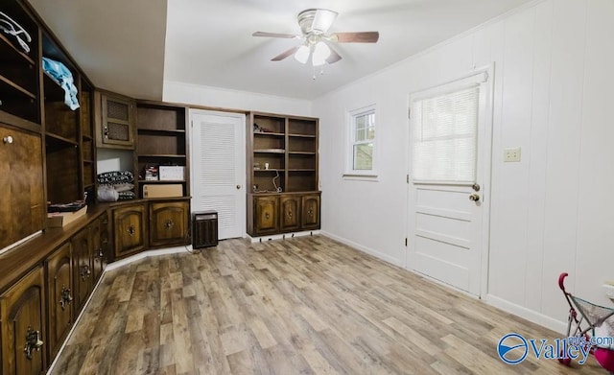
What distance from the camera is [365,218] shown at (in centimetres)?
410

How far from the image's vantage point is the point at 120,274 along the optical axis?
3158mm

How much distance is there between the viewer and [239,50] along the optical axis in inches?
121

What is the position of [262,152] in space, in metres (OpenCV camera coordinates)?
(-0.82, -0.64, 4.96)

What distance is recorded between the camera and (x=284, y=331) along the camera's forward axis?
2096 mm

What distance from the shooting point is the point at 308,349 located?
1880 mm

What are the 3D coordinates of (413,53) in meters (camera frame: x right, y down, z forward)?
(1.24, -1.57, 3.16)

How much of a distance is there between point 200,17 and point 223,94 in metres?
2.30

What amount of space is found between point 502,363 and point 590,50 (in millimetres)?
2241

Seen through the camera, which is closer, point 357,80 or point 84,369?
point 84,369

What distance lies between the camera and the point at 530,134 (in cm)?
223

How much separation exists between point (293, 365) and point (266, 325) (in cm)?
51

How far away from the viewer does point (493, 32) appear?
8.07ft

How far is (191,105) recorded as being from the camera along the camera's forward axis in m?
4.23

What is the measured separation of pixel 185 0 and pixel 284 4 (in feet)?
2.55

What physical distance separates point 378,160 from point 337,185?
1139 millimetres

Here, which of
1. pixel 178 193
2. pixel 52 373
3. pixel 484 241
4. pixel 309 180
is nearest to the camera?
pixel 52 373

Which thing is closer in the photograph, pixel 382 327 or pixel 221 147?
pixel 382 327

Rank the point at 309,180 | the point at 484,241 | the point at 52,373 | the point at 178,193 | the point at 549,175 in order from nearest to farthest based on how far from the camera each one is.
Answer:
the point at 52,373, the point at 549,175, the point at 484,241, the point at 178,193, the point at 309,180

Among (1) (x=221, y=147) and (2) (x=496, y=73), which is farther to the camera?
(1) (x=221, y=147)

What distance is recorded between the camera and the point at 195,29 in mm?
2584

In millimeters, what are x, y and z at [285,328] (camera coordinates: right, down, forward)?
(-171, 1116, 2135)

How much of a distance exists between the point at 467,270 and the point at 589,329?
3.43 ft
